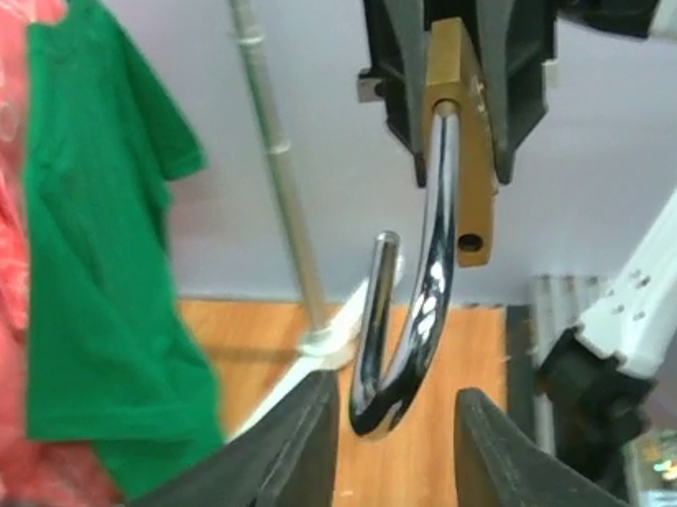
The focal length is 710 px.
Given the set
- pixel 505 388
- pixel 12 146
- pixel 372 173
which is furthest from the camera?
pixel 372 173

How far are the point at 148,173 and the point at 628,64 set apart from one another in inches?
20.80

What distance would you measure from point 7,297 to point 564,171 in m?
0.607

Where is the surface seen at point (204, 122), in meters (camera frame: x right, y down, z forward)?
(-0.157, -0.154, 0.872)

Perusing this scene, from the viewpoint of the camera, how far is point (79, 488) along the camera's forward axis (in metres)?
0.571

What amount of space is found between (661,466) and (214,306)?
22.00 inches

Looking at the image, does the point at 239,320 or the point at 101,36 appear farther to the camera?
the point at 239,320

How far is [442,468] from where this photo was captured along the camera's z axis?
0.663 metres

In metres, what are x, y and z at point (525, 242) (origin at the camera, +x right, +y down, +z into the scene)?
(0.236, -0.014, 0.885)

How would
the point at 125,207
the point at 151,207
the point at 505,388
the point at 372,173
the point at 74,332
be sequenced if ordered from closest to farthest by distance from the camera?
the point at 74,332 → the point at 125,207 → the point at 505,388 → the point at 151,207 → the point at 372,173

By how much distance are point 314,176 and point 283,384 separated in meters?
0.269

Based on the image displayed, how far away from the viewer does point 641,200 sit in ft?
2.713

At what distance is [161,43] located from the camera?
0.826m

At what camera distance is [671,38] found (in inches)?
16.17

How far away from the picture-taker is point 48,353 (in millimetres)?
429

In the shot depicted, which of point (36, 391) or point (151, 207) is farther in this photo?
point (151, 207)

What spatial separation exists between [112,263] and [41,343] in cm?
12.6

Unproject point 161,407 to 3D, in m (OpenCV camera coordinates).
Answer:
(-0.115, 0.102, 0.468)

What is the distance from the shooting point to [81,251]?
451 millimetres

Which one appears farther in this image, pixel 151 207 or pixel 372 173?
pixel 372 173

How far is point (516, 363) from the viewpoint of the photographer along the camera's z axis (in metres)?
0.780

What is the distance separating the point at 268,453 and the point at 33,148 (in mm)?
372

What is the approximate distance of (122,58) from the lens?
29.15 inches
